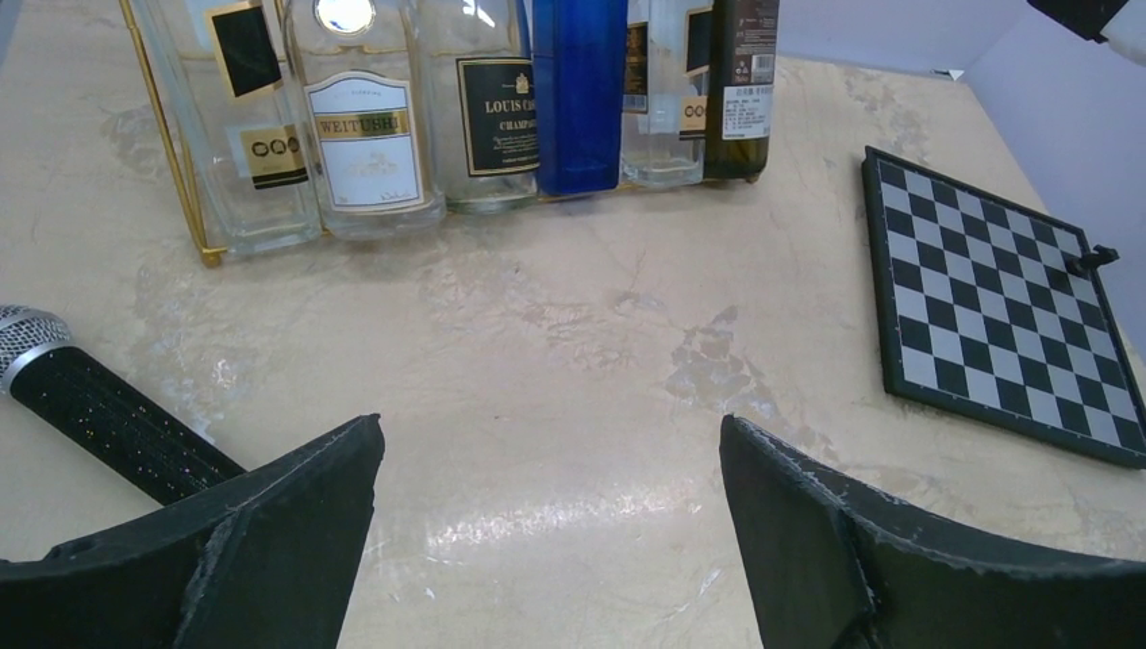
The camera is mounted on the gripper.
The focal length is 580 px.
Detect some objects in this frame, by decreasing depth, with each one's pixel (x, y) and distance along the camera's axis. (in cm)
1. black and white checkerboard: [983, 317], 59.6 cm
2. dark glass bottle: [742, 60], 50.6 cm
3. clear glass bottle: [666, 72], 48.4 cm
4. blue glass bottle: [579, 45], 44.5 cm
5. clear glass bottle: [475, 54], 39.9 cm
6. clear glass bottle: [354, 66], 35.0 cm
7. clear glass bottle: [219, 64], 34.2 cm
8. black microphone: [41, 367], 31.9 cm

